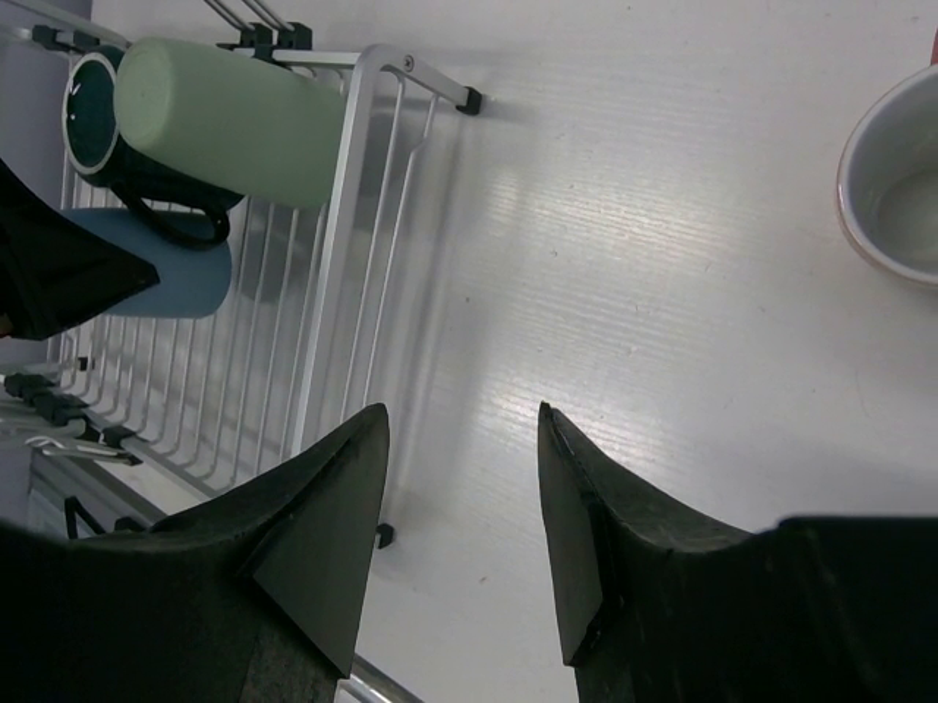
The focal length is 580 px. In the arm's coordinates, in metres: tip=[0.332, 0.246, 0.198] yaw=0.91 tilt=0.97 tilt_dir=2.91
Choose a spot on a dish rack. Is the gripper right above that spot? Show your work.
Dish rack: at (213, 399)
Spot straight below the gripper: (655, 373)
Gap right in the image ≈ -0.378 m
Gap up in the image ≈ -0.037 m
Image right, in the arm's axes = (cos(yaw), sin(yaw)) = (cos(0.91), sin(0.91)) = (0.614, 0.790)
Image up, in the arm's axes = (-sin(yaw), cos(yaw)) = (-0.790, 0.614)
Move = gap right × image right + gap up × image up = -0.378 × (0.614, 0.790) + (-0.037) × (-0.790, 0.614) = (-0.203, -0.321) m
New position = tip + move = (0.332, 0.246) + (-0.203, -0.321) = (0.129, -0.075) m
Distance to move = √((-0.203)² + (-0.321)²) = 0.380 m
Lined up (within 0.02 m)? 0.380 ≥ 0.02, so no
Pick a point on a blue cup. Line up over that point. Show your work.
Blue cup: at (194, 284)
Spot straight below the gripper: (655, 373)
Gap right in the image ≈ -0.284 m
Gap up in the image ≈ 0.054 m
Image right, in the arm's axes = (cos(yaw), sin(yaw)) = (cos(0.91), sin(0.91)) = (0.614, 0.790)
Image up, in the arm's axes = (-sin(yaw), cos(yaw)) = (-0.790, 0.614)
Move = gap right × image right + gap up × image up = -0.284 × (0.614, 0.790) + 0.054 × (-0.790, 0.614) = (-0.217, -0.191) m
New position = tip + move = (0.332, 0.246) + (-0.217, -0.191) = (0.115, 0.055) m
Distance to move = √((-0.217)² + (-0.191)²) = 0.289 m
Lined up to begin with (within 0.02 m)? 0.289 ≥ 0.02, so no
